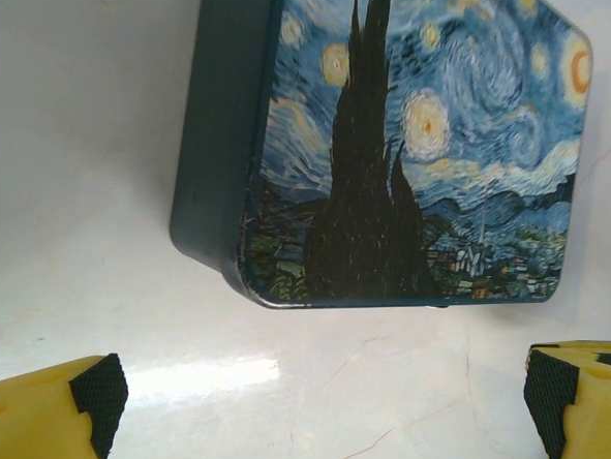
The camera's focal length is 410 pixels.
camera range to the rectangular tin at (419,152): 13cm
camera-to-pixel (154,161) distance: 16cm
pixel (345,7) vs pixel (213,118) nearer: pixel (345,7)
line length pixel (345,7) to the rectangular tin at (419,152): 5cm
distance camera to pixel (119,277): 16cm
